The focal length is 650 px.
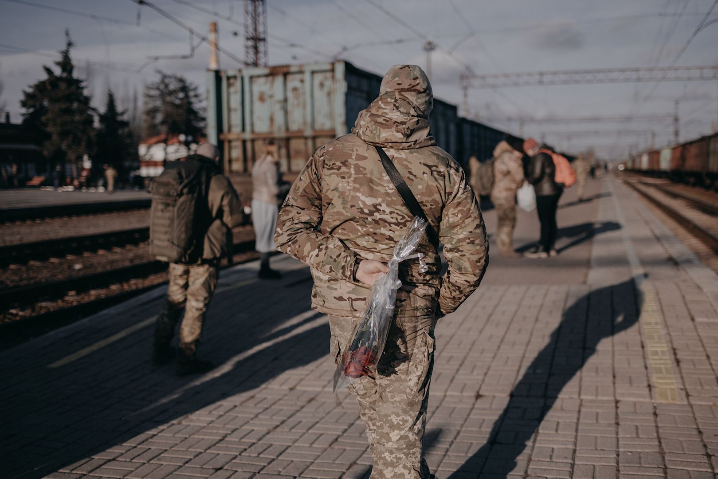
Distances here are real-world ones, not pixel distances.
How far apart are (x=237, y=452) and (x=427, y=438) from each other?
3.63ft

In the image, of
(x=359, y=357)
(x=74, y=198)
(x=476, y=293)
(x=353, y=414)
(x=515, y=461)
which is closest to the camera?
(x=359, y=357)

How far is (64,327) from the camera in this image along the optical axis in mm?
6492

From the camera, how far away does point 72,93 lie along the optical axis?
51.1m

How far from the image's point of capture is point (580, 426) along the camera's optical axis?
12.7 ft

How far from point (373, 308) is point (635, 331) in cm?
416

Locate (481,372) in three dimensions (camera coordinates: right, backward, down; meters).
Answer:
(0.93, -4.93, 1.00)

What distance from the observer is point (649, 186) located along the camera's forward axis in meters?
45.0

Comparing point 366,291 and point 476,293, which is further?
point 476,293

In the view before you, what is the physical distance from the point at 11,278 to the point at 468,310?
6.72 metres

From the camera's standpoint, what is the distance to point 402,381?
2.50 metres

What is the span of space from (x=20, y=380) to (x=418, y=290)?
3.88m

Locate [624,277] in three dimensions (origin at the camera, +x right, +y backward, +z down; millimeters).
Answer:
(3324, -8195, 474)

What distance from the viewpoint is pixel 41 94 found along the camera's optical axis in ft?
171

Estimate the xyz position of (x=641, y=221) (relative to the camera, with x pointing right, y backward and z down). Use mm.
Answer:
(7202, -16672, -468)

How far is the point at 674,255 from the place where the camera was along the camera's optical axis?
10008mm

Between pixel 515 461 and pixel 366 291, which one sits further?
pixel 515 461

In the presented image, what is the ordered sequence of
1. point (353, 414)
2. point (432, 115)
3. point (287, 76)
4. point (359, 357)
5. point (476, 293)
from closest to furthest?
point (359, 357) < point (353, 414) < point (476, 293) < point (287, 76) < point (432, 115)

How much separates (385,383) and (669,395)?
8.57 feet

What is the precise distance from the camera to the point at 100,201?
2903 cm

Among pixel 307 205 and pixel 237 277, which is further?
pixel 237 277

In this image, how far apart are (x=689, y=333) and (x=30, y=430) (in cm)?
509

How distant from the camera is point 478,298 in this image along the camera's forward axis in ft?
24.6
